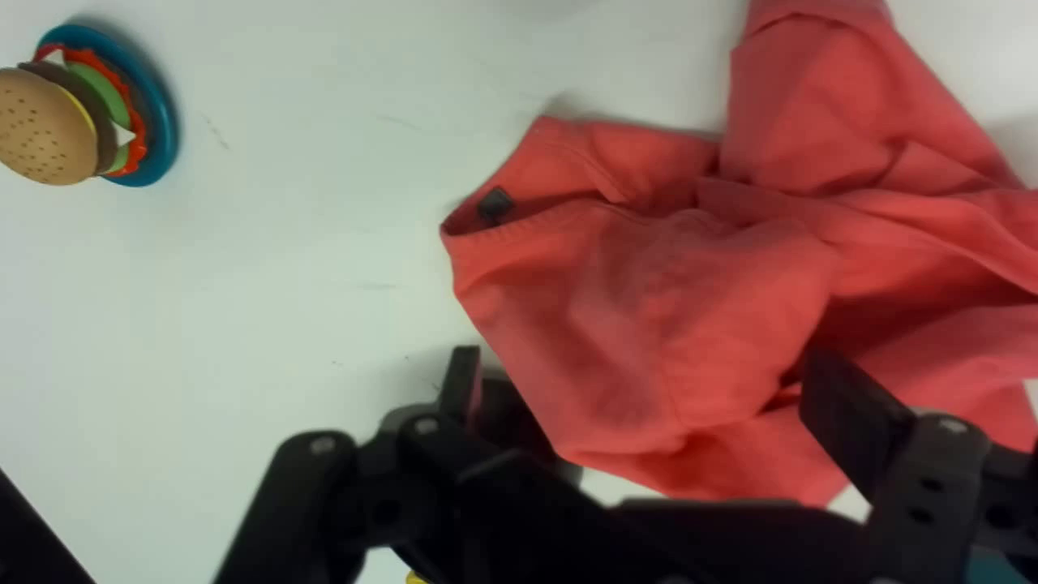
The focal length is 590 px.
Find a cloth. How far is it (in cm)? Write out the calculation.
Location: (686, 256)
Opposite edges: (539, 420), (1004, 161)
Span in pixels = √((1004 - 539)² + (420 - 161)²) = 532 px
True span ≈ 21.4 cm
Distance = focal length × true span / span in pixels = 590 × 21.4 / 532 = 23.7 cm
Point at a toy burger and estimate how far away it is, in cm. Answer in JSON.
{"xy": [87, 128], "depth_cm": 32.3}
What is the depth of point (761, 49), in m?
0.23
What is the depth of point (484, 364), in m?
0.38
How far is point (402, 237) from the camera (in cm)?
35.7
